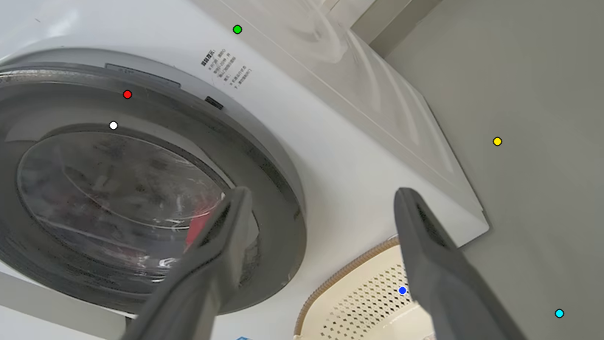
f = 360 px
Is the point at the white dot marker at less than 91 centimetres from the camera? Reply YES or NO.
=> YES
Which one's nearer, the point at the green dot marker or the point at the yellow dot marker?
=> point at the green dot marker
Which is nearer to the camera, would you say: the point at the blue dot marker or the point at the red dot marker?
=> point at the red dot marker
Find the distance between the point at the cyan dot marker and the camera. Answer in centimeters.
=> 44.9
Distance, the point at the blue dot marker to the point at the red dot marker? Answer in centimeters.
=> 51.0
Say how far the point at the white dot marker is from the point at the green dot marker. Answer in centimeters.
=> 17.1
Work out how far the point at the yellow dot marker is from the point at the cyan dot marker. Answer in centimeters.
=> 32.5
